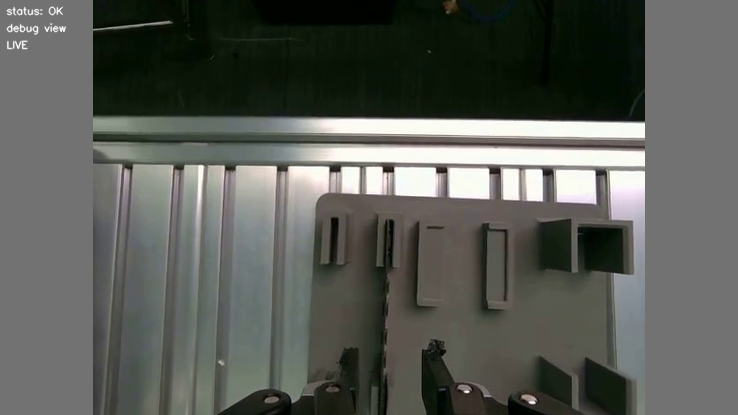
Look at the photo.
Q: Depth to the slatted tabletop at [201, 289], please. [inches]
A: Maybe 9.9 in.
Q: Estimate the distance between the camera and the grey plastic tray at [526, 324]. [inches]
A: I'd estimate 9.6 in.
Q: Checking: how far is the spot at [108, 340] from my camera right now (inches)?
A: It's roughly 9.8 in from the lens.
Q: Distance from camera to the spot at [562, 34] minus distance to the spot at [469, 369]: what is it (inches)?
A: by 35.1 in
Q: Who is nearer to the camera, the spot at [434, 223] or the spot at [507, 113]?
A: The spot at [434, 223], I think.
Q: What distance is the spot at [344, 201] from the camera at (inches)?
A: It's 9.9 in away.
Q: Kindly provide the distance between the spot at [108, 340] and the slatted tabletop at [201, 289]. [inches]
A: About 3.0 in, straight-line.
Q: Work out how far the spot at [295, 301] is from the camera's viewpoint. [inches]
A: It's about 9.8 in away.
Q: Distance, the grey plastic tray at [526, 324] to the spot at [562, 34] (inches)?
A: Just about 47.6 in.
